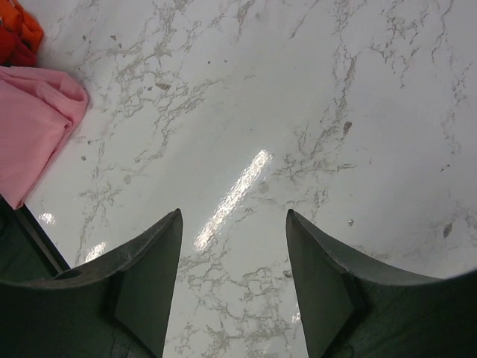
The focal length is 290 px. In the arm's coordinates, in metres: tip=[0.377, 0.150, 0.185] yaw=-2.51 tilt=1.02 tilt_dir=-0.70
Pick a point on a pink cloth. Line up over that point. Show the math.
Pink cloth: at (43, 104)
Where the gripper would land: (293, 216)
Gap right in the picture ≈ -0.345 m
Gap up in the picture ≈ 0.160 m
Picture right, in the arm's axes = (cos(yaw), sin(yaw)) = (cos(-2.51), sin(-2.51)) = (-0.807, -0.590)
Picture up, in the arm's axes = (-sin(yaw), cos(yaw)) = (0.590, -0.807)
Move = gap right × picture right + gap up × picture up = -0.345 × (-0.807, -0.590) + 0.160 × (0.590, -0.807) = (0.373, 0.074) m
Target = tip + move = (0.377, 0.150) + (0.373, 0.074) = (0.750, 0.224) m
Distance to move = √(0.373² + 0.074²) = 0.380 m
Lined up already (within 0.02 m)? 0.380 ≥ 0.02, so no
